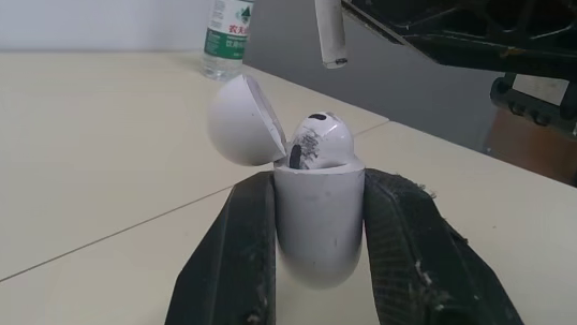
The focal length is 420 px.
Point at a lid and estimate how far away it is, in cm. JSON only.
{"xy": [241, 119], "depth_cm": 8.8}
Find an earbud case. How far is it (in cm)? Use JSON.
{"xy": [315, 225], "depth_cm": 8.7}
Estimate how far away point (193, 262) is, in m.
0.068
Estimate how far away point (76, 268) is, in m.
0.221
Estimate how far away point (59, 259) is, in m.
0.225
